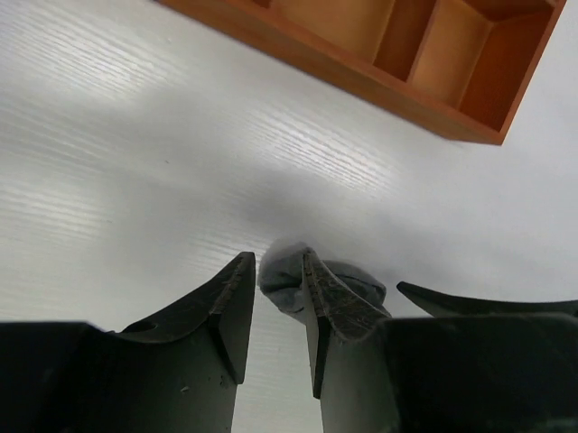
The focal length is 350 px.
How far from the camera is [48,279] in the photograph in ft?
0.67

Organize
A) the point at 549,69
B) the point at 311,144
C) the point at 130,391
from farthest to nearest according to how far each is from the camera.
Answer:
the point at 549,69, the point at 311,144, the point at 130,391

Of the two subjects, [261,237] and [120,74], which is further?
[261,237]

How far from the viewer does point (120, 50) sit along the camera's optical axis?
18.5 centimetres

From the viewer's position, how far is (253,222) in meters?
0.24

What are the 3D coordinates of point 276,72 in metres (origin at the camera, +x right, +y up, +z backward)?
(-0.009, 0.091, -0.216)

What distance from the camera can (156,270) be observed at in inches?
8.83

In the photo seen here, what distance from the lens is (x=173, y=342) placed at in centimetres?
5.5

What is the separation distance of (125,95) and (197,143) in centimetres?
4.6

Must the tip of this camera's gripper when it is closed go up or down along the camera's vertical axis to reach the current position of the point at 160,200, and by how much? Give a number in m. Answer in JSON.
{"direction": "up", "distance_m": 0.029}

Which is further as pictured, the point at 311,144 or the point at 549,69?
the point at 549,69

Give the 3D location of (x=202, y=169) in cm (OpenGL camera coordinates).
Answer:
(-5.5, 3.2, -21.7)

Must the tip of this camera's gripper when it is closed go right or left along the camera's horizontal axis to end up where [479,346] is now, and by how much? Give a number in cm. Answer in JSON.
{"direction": "right", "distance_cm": 2.3}

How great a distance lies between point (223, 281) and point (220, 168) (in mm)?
126

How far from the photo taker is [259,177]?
0.23 m

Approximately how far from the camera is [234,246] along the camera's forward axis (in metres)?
0.24

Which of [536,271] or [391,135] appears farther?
[536,271]

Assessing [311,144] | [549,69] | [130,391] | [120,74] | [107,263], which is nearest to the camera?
[130,391]

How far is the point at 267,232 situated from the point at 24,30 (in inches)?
6.61

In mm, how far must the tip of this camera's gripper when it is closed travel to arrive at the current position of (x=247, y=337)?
36

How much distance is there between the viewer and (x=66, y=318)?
0.21m

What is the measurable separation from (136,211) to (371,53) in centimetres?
18.1

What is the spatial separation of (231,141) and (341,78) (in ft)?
0.25

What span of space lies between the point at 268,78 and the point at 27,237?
0.17m

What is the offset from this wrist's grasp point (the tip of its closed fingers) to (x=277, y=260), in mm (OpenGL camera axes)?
(-4, -11, -103)

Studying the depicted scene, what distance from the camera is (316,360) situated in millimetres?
84

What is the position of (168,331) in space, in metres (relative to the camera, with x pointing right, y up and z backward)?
(-0.024, -0.022, -0.070)
